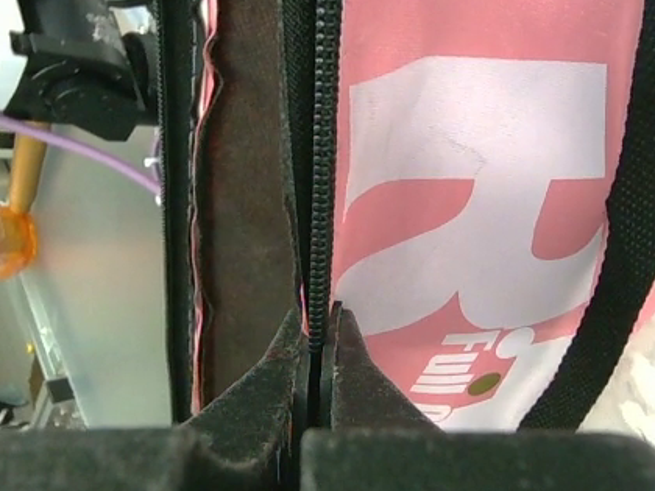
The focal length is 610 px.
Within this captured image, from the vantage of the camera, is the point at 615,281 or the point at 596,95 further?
the point at 615,281

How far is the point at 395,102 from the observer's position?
0.156 meters

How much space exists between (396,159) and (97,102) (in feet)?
0.885

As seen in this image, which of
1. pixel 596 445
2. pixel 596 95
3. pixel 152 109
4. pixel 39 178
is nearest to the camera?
pixel 596 445

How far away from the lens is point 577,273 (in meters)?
0.196

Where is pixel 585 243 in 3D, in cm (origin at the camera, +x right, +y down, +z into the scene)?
(8.1, -0.1, 19.0)

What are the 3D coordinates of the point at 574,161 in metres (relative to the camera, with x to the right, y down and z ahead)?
(0.071, -0.024, 0.173)

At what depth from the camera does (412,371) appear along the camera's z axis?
0.200 m

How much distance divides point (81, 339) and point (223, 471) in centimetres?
72.1

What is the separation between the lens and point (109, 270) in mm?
625

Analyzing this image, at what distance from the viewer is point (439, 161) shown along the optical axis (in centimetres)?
16.7

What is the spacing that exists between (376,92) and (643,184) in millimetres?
87

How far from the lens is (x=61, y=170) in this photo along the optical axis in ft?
2.304

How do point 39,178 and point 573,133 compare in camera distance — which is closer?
point 573,133

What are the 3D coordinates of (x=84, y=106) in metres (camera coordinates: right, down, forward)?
(-0.146, -0.084, 0.373)

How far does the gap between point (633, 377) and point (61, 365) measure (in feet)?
2.273

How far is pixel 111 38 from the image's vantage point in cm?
36.6

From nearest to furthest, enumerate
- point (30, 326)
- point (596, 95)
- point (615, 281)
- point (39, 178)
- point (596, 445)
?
point (596, 445)
point (596, 95)
point (615, 281)
point (39, 178)
point (30, 326)

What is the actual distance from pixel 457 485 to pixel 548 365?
0.203 metres

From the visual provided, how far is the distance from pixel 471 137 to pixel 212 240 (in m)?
0.076

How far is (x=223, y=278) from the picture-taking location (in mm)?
173

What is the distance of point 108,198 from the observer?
0.613 meters

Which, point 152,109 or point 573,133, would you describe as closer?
point 573,133
